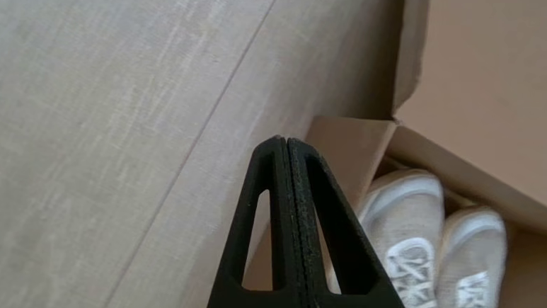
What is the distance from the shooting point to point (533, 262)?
20.05 inches

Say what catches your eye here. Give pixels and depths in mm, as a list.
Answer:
- box (507, 75): 422 mm

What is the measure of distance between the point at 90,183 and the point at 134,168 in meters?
0.038

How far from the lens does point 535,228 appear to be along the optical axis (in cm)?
48.9

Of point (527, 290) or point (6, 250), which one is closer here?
point (6, 250)

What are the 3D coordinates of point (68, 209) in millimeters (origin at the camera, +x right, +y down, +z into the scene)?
(-169, 46, 366)

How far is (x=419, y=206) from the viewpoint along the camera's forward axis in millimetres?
404

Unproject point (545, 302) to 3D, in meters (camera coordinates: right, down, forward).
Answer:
(0.279, 0.154, 0.482)

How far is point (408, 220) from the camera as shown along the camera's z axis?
0.400 meters

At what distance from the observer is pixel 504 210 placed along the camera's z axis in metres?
0.465

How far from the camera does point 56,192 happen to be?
1.187 feet

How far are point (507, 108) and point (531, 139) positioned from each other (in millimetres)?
38

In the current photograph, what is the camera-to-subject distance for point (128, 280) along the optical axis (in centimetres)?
38.7

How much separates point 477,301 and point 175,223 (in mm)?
292

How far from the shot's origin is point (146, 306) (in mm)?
393

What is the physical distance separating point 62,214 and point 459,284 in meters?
0.357

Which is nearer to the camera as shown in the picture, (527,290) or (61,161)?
(61,161)
